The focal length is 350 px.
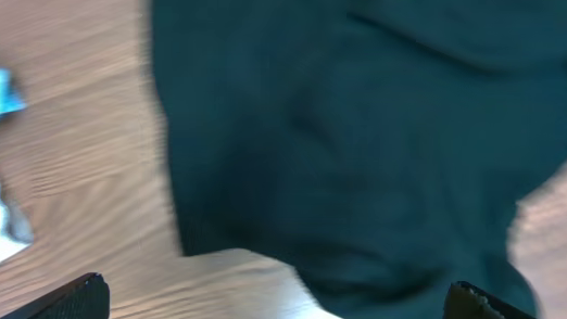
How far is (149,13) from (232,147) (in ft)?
0.482

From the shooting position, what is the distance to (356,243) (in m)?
0.327

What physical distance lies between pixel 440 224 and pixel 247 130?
0.197m

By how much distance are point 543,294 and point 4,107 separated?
534 millimetres

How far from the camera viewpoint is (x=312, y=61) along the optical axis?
321 millimetres

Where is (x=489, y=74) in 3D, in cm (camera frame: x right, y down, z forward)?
(18.9, -7.8, 32.7)

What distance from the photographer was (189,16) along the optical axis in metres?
0.328

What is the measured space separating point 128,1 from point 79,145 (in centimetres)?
14.4

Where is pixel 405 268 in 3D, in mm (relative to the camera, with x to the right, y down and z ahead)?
(114, 102, 326)

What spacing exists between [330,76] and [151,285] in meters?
0.263

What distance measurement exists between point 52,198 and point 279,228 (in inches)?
8.74

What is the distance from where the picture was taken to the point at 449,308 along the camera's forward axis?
0.092 metres

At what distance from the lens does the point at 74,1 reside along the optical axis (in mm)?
329

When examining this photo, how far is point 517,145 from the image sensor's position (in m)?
0.331

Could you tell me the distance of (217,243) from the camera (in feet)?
1.102

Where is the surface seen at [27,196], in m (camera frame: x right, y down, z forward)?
(-0.249, 0.036, 0.335)

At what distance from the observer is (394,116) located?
0.324 metres

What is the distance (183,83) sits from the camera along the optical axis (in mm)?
331
